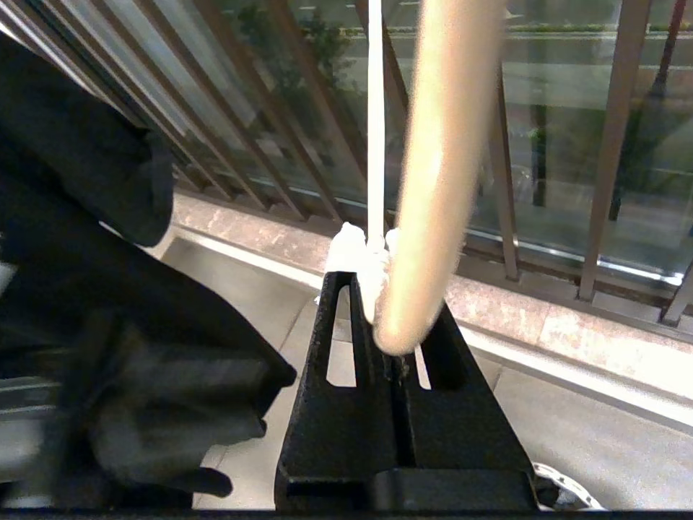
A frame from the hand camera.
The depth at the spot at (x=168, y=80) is 90.6 centimeters.
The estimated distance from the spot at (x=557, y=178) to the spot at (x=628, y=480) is 62.6 centimeters.
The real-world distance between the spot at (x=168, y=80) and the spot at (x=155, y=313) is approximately 57.5 centimeters.
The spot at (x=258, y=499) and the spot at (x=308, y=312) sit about 50.2 centimeters from each other.
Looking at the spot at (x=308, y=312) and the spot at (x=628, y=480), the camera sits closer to the spot at (x=628, y=480).
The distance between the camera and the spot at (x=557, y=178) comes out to 64.2 centimeters.
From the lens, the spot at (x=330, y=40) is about 63.0 centimeters away.
